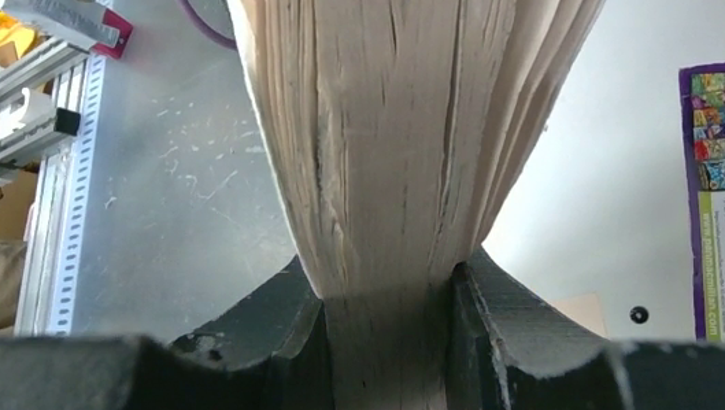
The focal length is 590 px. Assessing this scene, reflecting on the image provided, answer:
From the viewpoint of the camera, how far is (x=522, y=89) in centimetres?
8.0

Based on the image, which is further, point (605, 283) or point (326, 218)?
point (605, 283)

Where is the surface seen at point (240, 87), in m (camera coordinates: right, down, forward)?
(-0.107, -0.105, 0.526)

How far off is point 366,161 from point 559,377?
43 mm

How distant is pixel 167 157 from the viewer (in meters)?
0.575

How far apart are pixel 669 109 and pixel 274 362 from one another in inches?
11.11

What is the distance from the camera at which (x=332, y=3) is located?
66mm

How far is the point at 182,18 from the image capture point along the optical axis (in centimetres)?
61.1

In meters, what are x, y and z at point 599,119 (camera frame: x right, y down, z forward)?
(0.127, -0.045, 0.306)

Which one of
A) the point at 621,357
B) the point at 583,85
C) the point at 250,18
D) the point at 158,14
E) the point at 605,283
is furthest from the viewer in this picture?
the point at 158,14

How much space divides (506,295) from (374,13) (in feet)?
0.161

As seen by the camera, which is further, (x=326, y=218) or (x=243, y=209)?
(x=243, y=209)

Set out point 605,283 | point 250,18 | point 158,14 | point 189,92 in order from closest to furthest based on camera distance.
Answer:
1. point 250,18
2. point 605,283
3. point 189,92
4. point 158,14

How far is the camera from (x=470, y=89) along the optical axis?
0.252ft

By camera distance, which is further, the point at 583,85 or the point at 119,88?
the point at 119,88

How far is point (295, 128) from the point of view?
74 mm

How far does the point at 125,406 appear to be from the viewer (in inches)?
1.39

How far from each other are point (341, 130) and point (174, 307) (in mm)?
483

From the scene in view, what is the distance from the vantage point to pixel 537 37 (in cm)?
7.5

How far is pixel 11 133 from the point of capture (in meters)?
0.771

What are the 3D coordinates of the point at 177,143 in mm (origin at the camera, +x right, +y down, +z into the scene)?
(-174, -59, 569)

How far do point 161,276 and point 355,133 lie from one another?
50.4 cm
